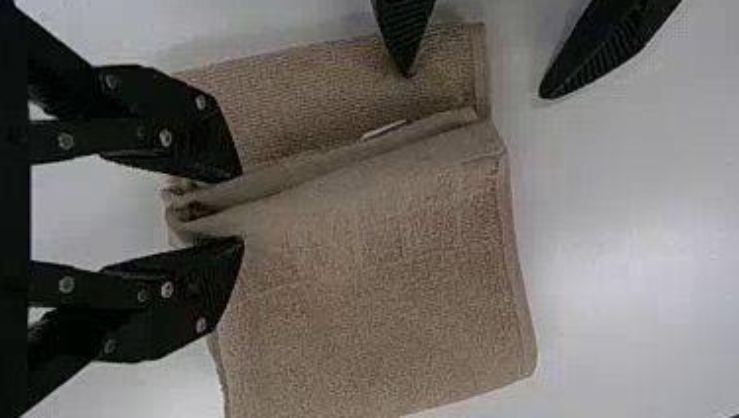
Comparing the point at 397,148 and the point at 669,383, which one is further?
the point at 669,383

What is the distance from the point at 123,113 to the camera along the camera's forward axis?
0.14 metres

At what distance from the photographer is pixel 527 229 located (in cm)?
28.4

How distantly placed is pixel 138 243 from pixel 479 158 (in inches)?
8.17

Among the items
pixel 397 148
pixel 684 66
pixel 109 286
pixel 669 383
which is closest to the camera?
pixel 109 286

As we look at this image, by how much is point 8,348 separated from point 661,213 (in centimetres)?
34.6

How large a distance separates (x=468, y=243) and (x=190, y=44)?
192mm

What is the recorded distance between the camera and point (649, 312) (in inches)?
12.33

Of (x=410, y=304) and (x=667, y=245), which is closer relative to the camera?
(x=410, y=304)

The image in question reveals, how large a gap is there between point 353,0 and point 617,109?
7.01 inches

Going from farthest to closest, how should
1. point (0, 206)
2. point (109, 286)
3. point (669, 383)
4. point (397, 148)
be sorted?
point (669, 383) → point (397, 148) → point (109, 286) → point (0, 206)

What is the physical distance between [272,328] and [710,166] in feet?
1.01

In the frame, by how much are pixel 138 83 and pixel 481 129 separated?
0.523ft

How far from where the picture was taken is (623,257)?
0.976 feet

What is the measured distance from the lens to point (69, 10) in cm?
23.4

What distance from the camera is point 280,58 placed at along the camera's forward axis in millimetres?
225

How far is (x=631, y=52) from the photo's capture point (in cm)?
22.7

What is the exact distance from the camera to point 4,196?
101 mm

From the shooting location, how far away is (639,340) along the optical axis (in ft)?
1.05

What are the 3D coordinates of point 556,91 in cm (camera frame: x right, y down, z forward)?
(11.0, -6.9, 24.7)

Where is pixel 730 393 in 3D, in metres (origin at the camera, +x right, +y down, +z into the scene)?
(0.305, 0.156, 0.344)

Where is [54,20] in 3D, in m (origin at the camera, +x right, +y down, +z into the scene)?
(-0.168, -0.100, 0.235)
